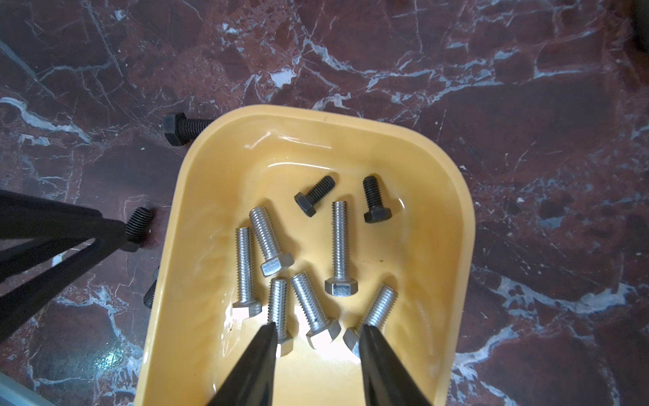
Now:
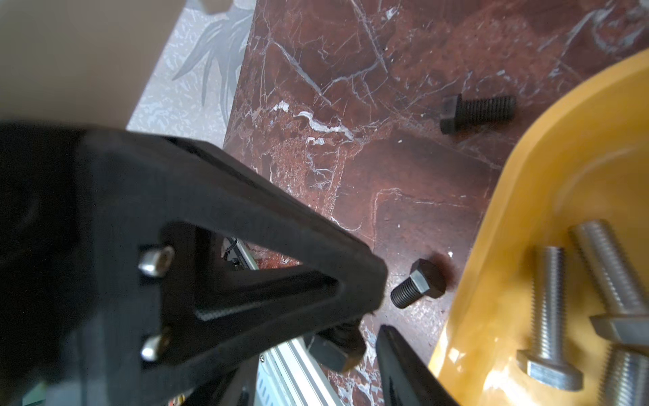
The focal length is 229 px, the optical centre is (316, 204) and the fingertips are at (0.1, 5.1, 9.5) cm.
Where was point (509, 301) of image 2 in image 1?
[228, 271]
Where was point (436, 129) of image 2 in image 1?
[167, 141]
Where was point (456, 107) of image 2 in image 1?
[175, 124]
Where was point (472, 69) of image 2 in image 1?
[194, 93]
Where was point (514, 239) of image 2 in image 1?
[214, 219]
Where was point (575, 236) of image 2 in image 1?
[249, 217]
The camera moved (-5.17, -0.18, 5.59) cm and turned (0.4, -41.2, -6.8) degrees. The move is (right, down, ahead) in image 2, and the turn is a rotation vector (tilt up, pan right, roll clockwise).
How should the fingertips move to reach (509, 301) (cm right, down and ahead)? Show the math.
In image 1: (228, 271)
Lens distortion: small
Corrected for the turn = (228, 271) rotated by (-0.4, 41.2, 6.8) degrees = (392, 271)
Parallax in x = 392 − 509 = -117 px
Pixels from centre = 392 − 316 = 76 px
Depth = (focal length × move right − pixels from centre × move ahead) / parallax = (229 × (-5.17) − 76 × 5.59) / (-117) = (-1183.93 − 424.84) / (-117) = -1608.77 / (-117) = 13.8 cm
Right of the camera ≈ 11.7 cm
Down from the camera ≈ 5.5 cm
Offset = (right, down, depth) − fingertips = (11.7, 5.5, 13.8) − (0.1, 5.1, 9.5) = (11.6, 0.4, 4.3) cm
Would the fingertips close on that exact spot? no
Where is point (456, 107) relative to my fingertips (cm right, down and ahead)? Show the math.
In image 1: (175, 124)
Lens distortion: small
Corrected for the turn = (175, 124) rotated by (-0.4, 41.2, 6.8) degrees = (363, 131)
Parallax in x = 363 − 456 = -93 px
Pixels from centre = 363 − 316 = 47 px
Depth = (focal length × move right − pixels from centre × move ahead) / parallax = (229 × (-5.17) − 47 × 5.59) / (-93) = (-1183.93 − 262.73) / (-93) = -1446.66 / (-93) = 15.6 cm
Right of the camera ≈ 9.6 cm
Down from the camera ≈ -6.1 cm
Offset = (right, down, depth) − fingertips = (9.6, -6.1, 15.6) − (0.1, 5.1, 9.5) = (9.5, -11.2, 6.1) cm
Would the fingertips close on that exact spot? no
